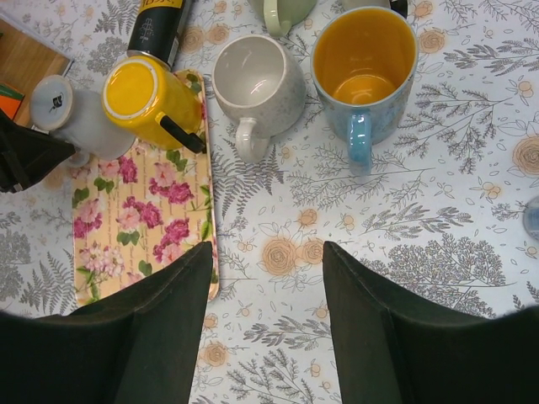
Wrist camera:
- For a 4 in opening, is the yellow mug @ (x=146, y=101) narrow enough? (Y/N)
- Y
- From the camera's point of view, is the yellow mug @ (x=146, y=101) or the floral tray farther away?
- the floral tray
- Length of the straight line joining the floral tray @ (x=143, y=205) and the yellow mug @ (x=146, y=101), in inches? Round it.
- 6 in
